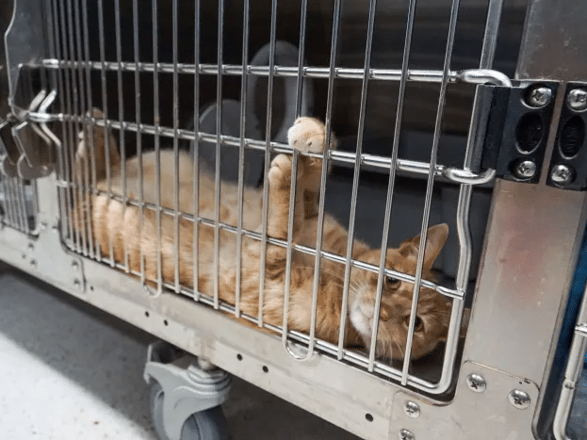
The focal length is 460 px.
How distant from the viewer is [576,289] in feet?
1.58

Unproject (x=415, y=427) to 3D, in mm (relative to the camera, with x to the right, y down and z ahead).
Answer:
(151, 257, 577)

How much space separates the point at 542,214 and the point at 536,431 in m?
0.23

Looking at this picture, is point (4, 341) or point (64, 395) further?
point (4, 341)

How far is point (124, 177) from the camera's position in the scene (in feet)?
2.73

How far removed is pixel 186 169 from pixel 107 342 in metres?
0.54

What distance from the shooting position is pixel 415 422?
0.58m

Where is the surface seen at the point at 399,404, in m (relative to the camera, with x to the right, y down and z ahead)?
(0.13, 0.23, 0.59)

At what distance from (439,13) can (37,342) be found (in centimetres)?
124

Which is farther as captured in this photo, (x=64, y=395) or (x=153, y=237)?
(x=64, y=395)

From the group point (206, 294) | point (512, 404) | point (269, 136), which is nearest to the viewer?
point (512, 404)

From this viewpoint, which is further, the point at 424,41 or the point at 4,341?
the point at 4,341

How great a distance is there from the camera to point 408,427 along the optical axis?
584mm

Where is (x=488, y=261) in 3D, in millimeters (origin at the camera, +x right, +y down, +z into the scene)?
(200, 43, 482)

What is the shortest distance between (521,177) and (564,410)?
0.78 ft

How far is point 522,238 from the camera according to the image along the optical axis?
1.49 ft

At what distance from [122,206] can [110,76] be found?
456mm

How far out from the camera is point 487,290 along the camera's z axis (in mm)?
487

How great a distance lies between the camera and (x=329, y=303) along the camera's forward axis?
27.9 inches

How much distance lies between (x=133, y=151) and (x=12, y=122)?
362 millimetres

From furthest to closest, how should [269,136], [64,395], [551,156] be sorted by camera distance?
[64,395] > [269,136] > [551,156]

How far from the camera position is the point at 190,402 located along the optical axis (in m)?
0.82

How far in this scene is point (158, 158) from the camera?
29.9 inches
